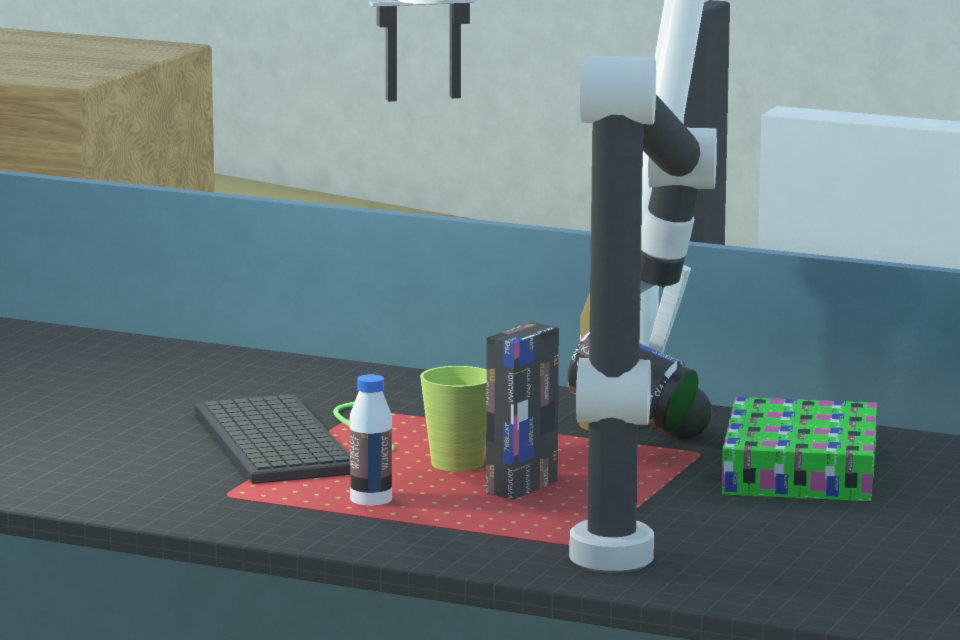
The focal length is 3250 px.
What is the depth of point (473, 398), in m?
3.802
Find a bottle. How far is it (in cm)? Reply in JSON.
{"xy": [370, 444], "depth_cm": 369.0}
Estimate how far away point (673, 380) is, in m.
3.814
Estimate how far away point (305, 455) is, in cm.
383.5
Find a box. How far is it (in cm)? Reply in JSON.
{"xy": [522, 410], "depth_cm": 371.5}
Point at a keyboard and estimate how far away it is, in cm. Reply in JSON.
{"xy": [274, 438], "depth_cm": 390.1}
